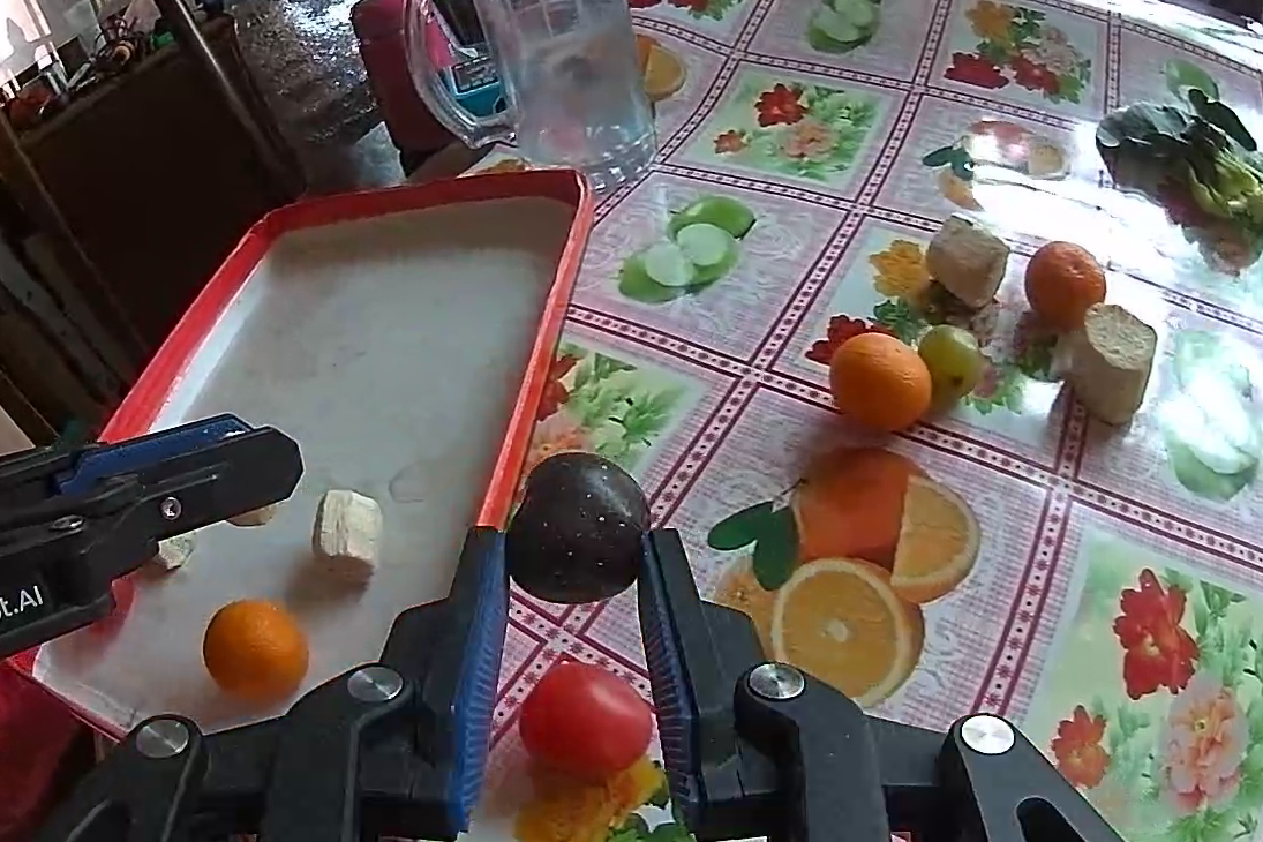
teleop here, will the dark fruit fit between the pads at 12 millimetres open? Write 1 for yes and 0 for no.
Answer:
0
